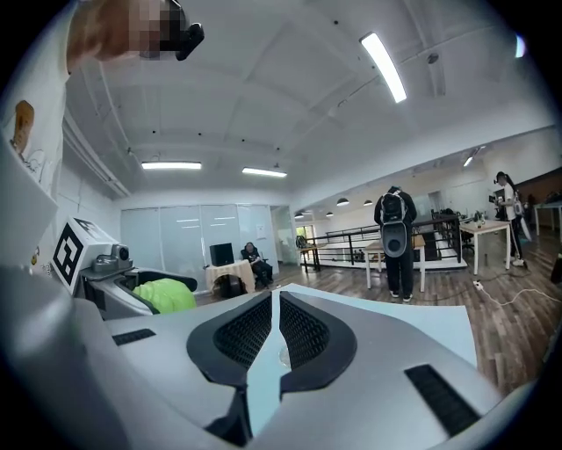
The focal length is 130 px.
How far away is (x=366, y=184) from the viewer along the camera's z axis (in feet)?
9.28

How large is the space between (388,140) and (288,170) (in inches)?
124.84

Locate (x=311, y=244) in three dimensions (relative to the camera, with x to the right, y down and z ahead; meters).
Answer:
(0.913, 0.558, 3.790)

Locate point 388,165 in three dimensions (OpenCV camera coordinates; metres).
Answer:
(2.348, -1.296, 2.265)

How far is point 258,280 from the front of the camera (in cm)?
341.5

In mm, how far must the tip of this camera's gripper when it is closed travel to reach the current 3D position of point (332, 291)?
2648

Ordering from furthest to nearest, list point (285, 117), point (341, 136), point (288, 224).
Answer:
1. point (288, 224)
2. point (341, 136)
3. point (285, 117)

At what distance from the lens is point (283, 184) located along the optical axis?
4.83 meters

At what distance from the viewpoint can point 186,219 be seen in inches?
120.99

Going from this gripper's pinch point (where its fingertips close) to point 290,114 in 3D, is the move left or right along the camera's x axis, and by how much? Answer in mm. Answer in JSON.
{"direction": "right", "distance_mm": 231}

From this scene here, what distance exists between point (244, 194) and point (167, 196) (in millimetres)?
2212

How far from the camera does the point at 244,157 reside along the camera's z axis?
3.52 meters

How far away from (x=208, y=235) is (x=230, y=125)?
2.75 metres

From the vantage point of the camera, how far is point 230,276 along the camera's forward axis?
3.21 m

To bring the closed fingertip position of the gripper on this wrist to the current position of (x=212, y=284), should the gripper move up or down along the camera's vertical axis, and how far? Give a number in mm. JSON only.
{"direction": "down", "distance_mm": 1154}

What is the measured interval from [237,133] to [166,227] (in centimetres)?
289.3

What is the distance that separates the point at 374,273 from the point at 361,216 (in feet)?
13.54

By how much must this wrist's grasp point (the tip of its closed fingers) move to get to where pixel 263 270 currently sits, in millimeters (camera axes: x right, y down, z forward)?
(-408, 1104, 3233)

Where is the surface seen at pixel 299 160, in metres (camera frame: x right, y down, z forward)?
(0.644, -2.101, 4.014)

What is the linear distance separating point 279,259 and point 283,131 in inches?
174.29

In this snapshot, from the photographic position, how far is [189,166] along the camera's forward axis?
7.368 feet

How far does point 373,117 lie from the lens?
224.3 centimetres

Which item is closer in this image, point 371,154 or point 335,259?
point 371,154

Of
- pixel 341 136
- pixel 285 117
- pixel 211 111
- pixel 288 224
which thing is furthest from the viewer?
pixel 288 224

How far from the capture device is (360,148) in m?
2.70

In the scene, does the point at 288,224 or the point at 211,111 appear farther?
the point at 288,224

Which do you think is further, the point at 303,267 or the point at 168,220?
the point at 303,267
